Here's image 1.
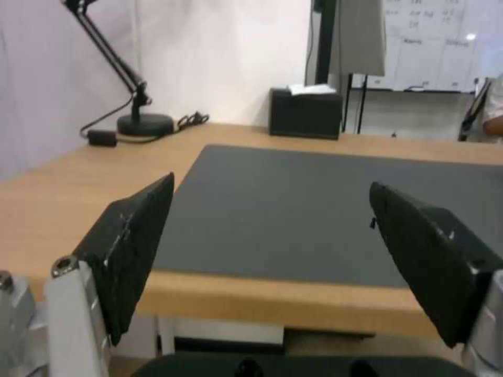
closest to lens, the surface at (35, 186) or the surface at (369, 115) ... The surface at (35, 186).
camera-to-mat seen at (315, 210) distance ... 0.364 metres.
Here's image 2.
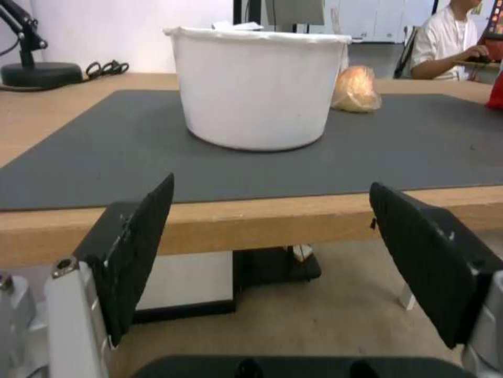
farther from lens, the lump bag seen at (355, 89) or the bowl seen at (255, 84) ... The lump bag.
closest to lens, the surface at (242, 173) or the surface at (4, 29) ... The surface at (242, 173).
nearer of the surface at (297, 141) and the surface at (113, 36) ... The surface at (297, 141).
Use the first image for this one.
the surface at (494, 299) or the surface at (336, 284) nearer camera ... The surface at (494, 299).
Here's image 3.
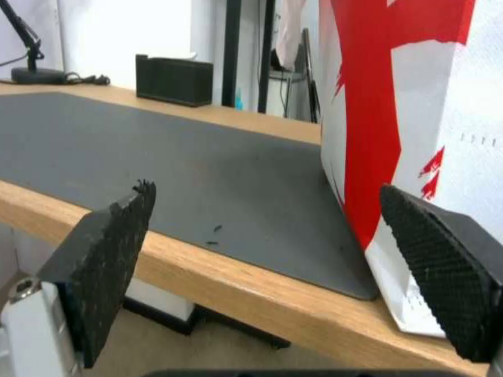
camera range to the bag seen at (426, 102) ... 0.155 metres.
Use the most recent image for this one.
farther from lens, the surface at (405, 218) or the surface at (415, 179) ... The surface at (415, 179).
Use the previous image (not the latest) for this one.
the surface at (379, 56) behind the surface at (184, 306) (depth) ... 1.935 metres.
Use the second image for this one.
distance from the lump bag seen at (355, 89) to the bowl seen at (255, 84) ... 0.256 metres.
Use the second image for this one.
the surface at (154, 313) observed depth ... 1.104 metres.
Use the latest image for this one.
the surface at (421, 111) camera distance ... 0.158 metres.
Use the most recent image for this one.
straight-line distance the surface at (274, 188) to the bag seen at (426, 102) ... 0.210 metres.
